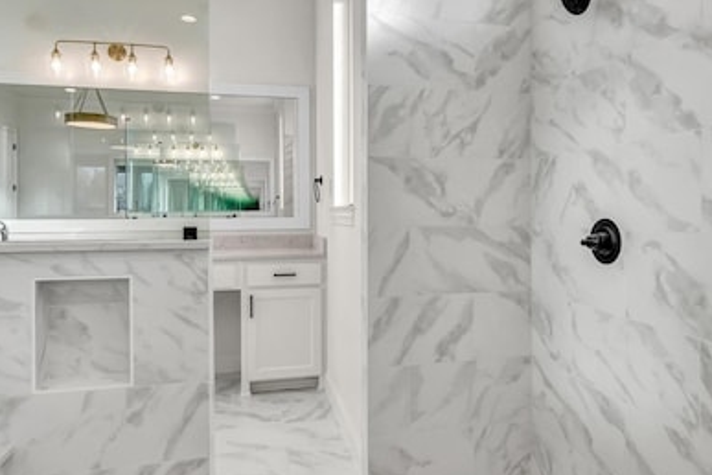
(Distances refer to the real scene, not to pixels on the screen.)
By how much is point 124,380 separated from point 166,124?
1.01 m

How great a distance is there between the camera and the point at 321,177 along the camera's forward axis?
10.7ft

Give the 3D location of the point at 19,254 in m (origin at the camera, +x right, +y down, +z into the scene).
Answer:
(-1.09, 0.05, 1.69)

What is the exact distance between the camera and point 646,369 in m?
1.45

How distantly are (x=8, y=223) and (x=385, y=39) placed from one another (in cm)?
155

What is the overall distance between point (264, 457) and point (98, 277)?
3.76ft

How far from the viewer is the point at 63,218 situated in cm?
198

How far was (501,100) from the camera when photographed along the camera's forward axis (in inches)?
76.6

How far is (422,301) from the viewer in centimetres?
194

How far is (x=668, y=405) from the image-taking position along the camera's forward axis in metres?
1.37

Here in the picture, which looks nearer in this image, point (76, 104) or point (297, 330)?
point (76, 104)

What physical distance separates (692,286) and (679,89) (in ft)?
1.70

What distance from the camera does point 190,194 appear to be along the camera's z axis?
7.60ft

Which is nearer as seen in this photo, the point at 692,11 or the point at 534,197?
the point at 692,11

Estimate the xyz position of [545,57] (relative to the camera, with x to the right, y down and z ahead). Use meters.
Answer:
(0.73, -0.69, 1.86)

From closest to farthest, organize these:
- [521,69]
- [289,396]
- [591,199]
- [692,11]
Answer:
1. [692,11]
2. [591,199]
3. [521,69]
4. [289,396]

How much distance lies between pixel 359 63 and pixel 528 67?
2.25 ft

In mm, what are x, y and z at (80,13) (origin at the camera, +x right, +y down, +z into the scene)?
(-1087, -889, 1987)

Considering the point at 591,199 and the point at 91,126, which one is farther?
the point at 91,126

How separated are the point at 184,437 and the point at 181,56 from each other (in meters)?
1.46

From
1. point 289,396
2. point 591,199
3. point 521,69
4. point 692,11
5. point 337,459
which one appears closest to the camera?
point 692,11

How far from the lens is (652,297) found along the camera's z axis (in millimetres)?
1417

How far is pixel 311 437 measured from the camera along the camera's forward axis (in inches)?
101
